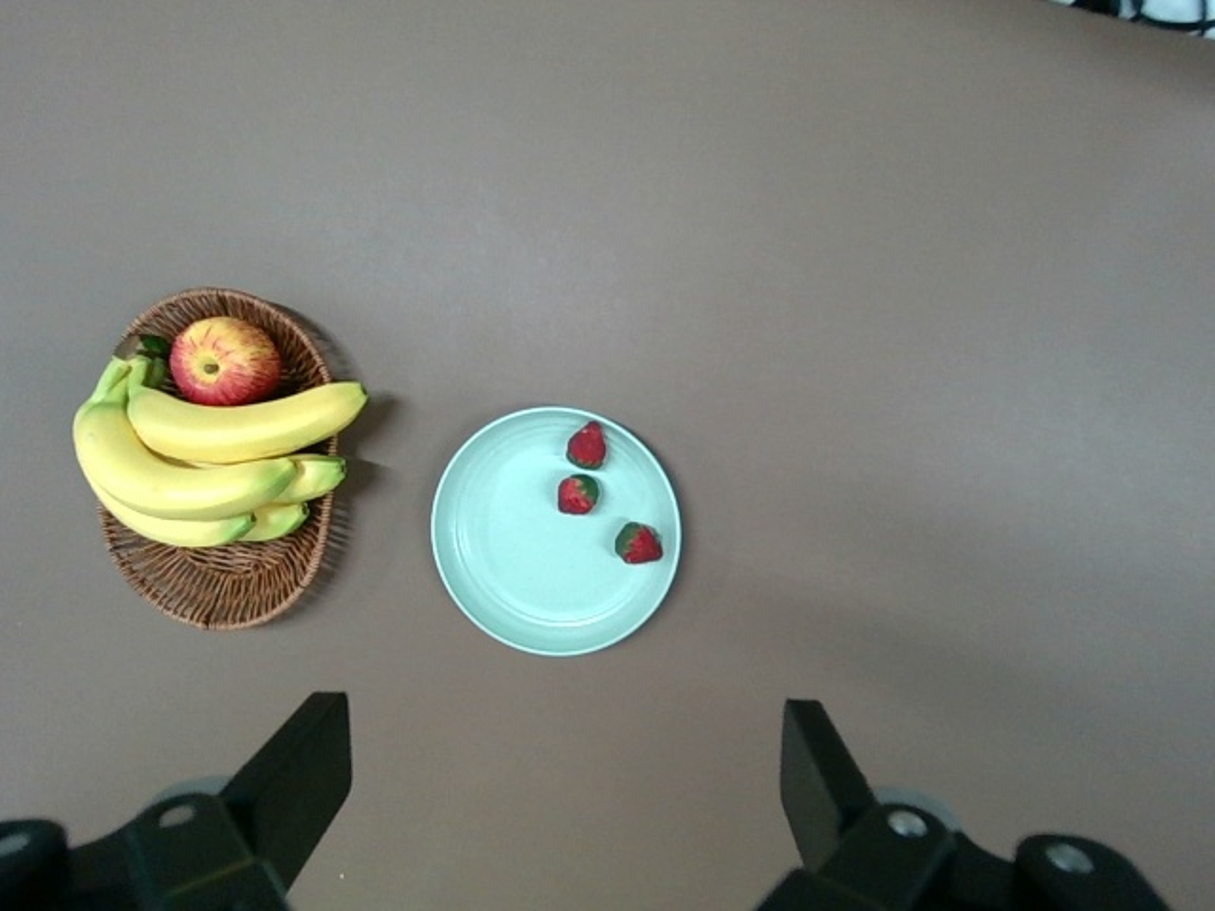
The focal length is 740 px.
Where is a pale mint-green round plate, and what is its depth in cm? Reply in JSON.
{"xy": [515, 570], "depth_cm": 60.8}
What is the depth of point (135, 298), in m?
0.625
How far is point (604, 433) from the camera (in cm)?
58.1
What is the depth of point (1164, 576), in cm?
55.8
